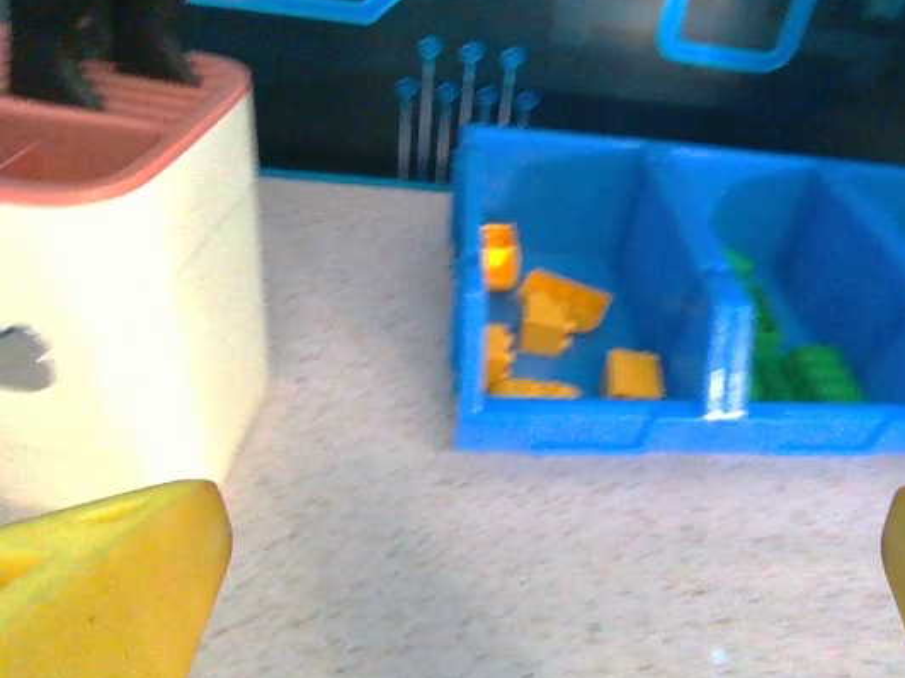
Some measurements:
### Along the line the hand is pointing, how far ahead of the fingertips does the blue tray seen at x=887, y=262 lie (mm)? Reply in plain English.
Estimated 349 millimeters.

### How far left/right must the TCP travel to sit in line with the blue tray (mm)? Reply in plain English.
Probably 230 millimeters to the right.

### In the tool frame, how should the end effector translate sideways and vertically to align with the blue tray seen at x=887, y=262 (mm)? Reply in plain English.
Go 230 millimeters to the right and 125 millimeters down.

